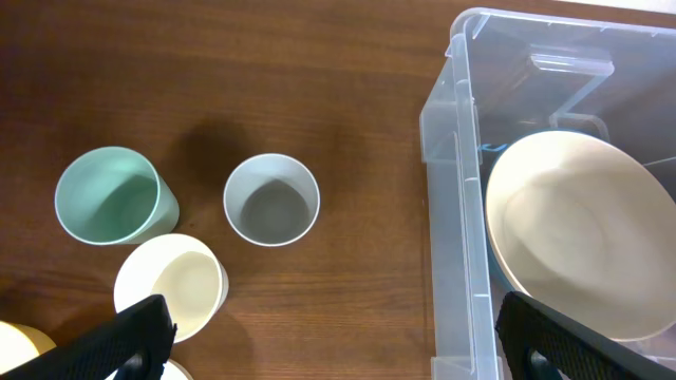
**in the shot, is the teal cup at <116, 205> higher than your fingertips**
Yes.

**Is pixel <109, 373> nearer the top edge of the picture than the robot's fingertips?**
No.

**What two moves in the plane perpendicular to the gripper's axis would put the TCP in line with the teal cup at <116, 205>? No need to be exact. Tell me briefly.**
It's 0.21 m to the left and 0.09 m down.

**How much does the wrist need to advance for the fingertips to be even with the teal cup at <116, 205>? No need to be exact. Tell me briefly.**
0.22 m from the fingertips.

